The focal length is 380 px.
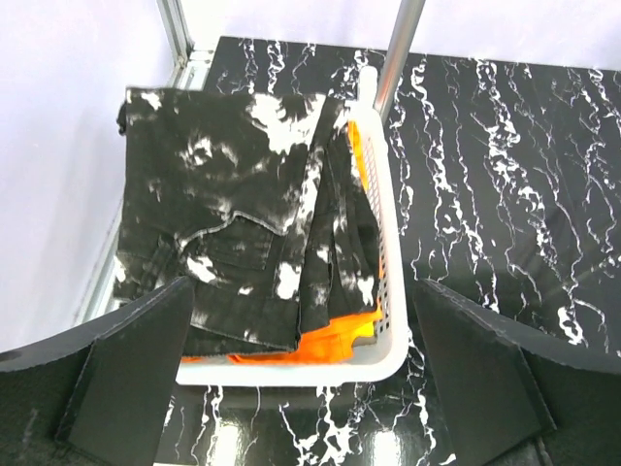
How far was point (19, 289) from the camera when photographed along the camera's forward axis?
15.48 inches

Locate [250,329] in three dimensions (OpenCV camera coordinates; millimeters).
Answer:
(-51, 78, 318)

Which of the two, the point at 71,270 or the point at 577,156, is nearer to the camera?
the point at 71,270

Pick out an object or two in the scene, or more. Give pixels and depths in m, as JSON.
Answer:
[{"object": "white basket", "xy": [390, 320], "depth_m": 0.358}]

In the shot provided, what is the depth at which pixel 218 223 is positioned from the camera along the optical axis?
0.365 metres

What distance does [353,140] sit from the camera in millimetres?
477

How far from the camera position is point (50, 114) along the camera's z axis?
41.4cm

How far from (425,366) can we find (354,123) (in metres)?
0.307

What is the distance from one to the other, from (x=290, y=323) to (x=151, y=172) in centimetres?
19.1

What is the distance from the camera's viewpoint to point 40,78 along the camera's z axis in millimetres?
393

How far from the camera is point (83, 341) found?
0.082m

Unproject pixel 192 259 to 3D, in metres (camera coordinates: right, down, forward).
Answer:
(-0.109, 0.021, 0.346)

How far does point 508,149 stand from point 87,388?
66.8cm

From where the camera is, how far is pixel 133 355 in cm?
9.5

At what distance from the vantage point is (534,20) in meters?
0.658

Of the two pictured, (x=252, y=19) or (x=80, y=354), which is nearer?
(x=80, y=354)

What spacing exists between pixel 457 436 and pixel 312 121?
34.9 cm
